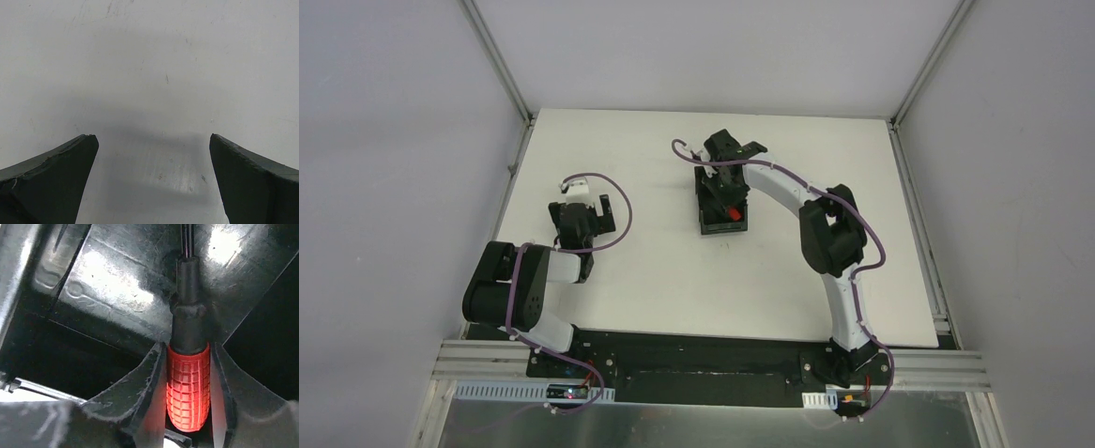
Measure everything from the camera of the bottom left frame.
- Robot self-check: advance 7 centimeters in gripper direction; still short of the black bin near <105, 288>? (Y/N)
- N
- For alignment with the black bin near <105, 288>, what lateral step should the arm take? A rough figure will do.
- left by 5 centimeters
